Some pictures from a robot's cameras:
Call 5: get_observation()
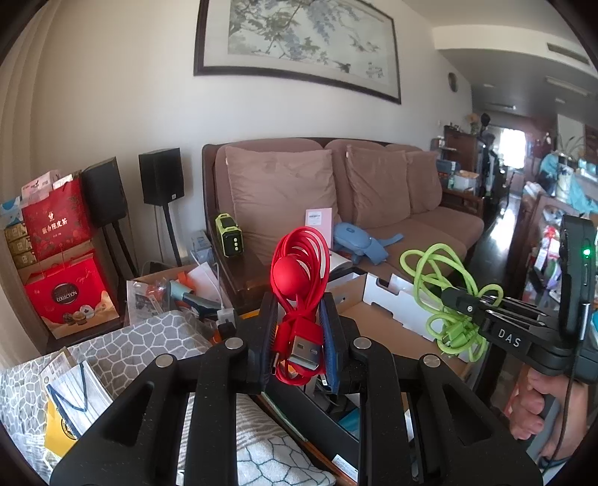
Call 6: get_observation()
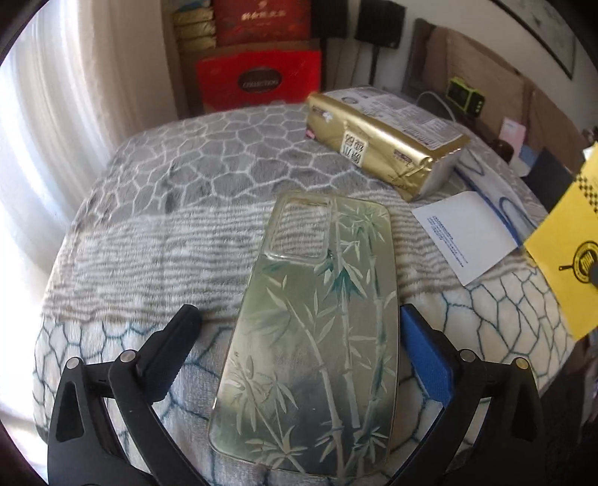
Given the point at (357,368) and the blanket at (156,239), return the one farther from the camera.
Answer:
the blanket at (156,239)
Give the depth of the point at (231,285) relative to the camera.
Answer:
approximately 122mm
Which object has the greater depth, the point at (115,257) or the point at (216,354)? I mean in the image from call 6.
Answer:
the point at (115,257)
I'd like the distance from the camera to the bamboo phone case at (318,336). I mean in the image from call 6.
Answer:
approximately 94mm
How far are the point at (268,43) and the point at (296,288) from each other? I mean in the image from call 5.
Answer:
approximately 1415mm
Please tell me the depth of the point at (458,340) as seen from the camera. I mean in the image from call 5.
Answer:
approximately 152mm
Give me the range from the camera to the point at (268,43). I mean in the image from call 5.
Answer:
approximately 943mm
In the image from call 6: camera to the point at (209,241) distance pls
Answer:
approximately 142mm
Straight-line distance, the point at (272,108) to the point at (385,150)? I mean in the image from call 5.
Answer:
approximately 803mm
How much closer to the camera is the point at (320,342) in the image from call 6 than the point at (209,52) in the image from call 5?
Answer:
722mm
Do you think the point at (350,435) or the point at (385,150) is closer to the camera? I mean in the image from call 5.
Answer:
the point at (350,435)
